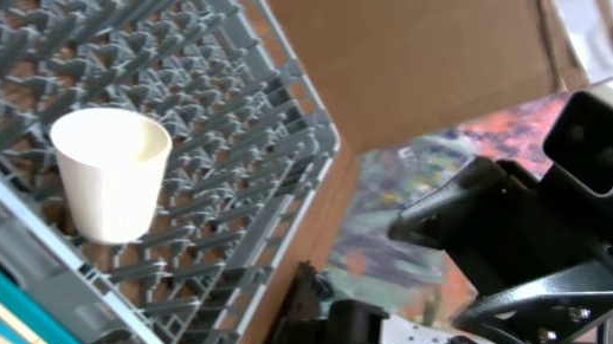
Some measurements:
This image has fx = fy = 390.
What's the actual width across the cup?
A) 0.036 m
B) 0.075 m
B) 0.075 m
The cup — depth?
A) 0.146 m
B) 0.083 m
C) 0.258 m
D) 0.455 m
C) 0.258 m
